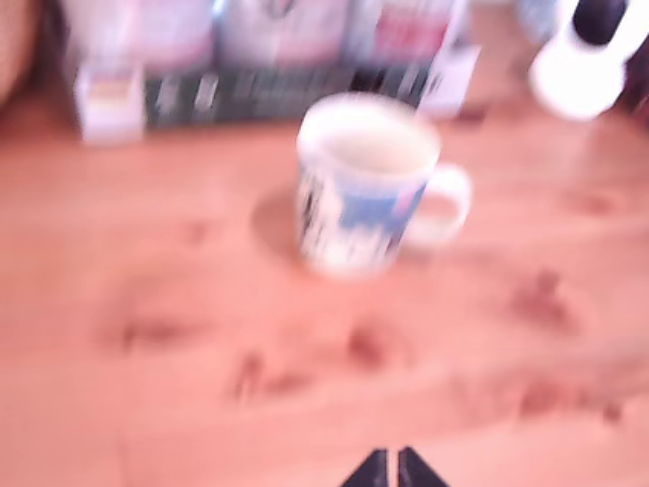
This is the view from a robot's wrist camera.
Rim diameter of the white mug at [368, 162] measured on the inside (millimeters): 75
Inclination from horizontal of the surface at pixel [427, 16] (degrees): 90
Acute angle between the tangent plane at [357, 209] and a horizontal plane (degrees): 85
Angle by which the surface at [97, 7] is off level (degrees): 88
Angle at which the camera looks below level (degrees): 43
